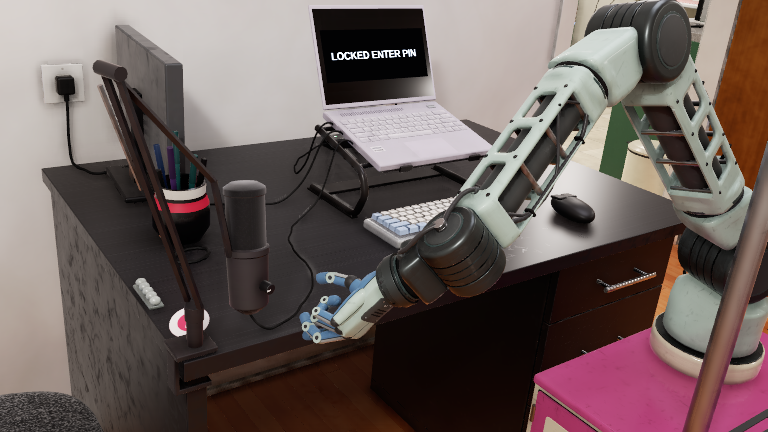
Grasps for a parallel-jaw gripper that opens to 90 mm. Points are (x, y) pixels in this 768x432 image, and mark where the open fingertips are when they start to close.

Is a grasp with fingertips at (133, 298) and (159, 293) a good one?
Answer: Yes

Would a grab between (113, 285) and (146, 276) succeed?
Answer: No

